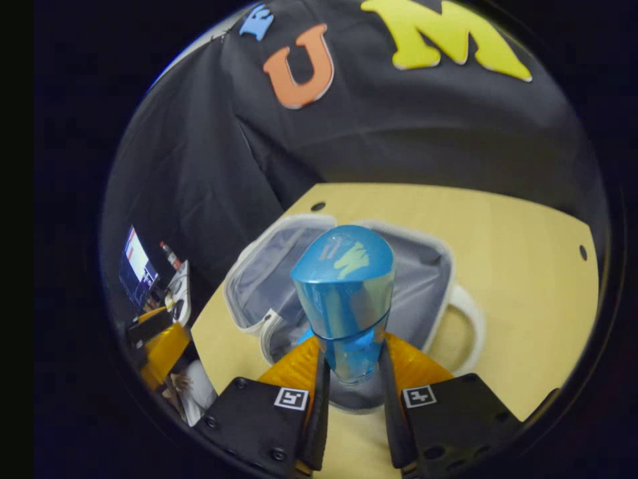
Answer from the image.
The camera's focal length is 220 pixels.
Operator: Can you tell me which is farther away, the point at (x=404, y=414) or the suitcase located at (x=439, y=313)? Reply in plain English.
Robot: The suitcase located at (x=439, y=313) sits farther back.
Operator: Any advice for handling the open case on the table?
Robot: keep it open, don't snag the lid
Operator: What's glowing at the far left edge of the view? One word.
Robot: screen
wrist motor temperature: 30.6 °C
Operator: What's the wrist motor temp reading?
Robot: 30.6 °C
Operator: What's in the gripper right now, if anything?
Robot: a shiny blue object
